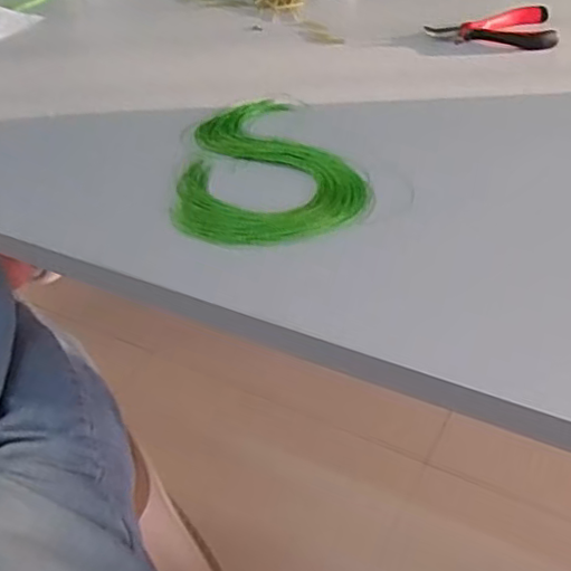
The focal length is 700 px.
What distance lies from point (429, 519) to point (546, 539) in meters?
0.18

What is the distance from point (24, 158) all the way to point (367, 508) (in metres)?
0.73

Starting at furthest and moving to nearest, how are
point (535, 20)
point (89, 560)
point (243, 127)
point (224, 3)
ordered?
point (224, 3), point (535, 20), point (243, 127), point (89, 560)

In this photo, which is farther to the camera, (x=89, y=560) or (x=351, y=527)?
(x=351, y=527)

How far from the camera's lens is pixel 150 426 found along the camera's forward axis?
109.5 cm

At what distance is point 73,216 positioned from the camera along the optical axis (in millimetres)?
1044

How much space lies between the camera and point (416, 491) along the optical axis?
115.6 centimetres

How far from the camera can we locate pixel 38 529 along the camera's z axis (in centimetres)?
51.0

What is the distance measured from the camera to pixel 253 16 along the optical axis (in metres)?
0.74

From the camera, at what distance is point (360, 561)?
1.04 m

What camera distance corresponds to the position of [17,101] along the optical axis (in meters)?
0.83

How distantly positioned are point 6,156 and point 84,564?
1.892ft

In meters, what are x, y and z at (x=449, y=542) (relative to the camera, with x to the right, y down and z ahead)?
(0.251, 0.389, 1.081)

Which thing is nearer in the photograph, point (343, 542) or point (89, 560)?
point (89, 560)

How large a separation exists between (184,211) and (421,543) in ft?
2.60

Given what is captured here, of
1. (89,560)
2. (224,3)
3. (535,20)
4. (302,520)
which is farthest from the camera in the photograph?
(302,520)

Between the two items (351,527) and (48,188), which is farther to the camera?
(351,527)

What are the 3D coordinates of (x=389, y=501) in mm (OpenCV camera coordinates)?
(169, 346, 1145)

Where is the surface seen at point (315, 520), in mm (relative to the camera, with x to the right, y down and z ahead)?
(47, 354, 1087)

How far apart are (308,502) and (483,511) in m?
0.28

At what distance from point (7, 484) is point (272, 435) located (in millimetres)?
690

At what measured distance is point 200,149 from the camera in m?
0.54

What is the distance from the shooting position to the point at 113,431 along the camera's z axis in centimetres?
68.9
